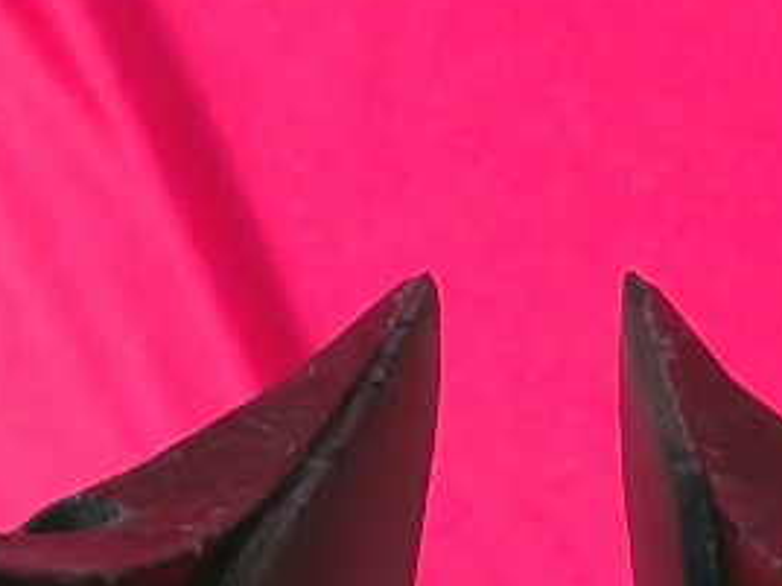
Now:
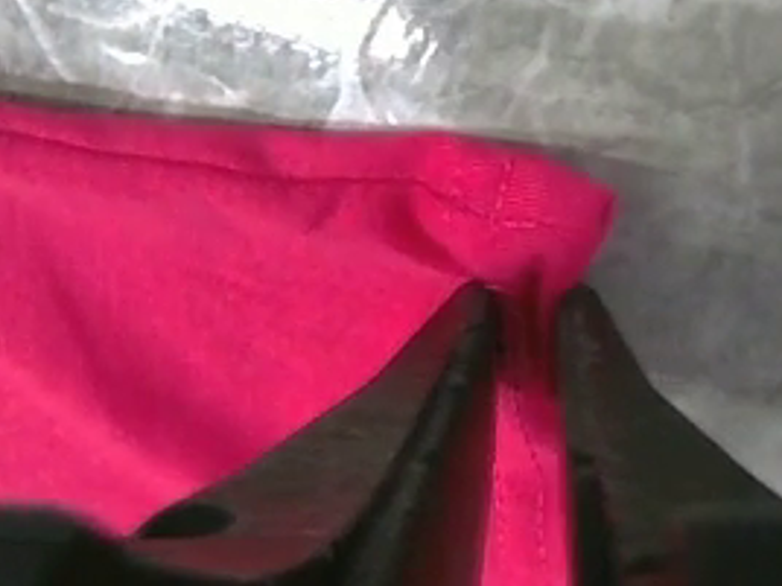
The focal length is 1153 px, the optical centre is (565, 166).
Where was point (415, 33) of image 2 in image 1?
out of view
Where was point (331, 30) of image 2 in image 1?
out of view
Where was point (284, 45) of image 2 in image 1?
out of view
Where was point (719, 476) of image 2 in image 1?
on the gripper
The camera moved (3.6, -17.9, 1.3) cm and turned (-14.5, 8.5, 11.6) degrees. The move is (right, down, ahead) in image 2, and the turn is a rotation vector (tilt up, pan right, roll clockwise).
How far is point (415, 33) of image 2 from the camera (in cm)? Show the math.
Match in image 1: out of view, so can't triangulate
Depth ≈ 13.9 cm
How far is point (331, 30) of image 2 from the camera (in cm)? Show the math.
Match in image 1: out of view, so can't triangulate
Depth ≈ 14.1 cm
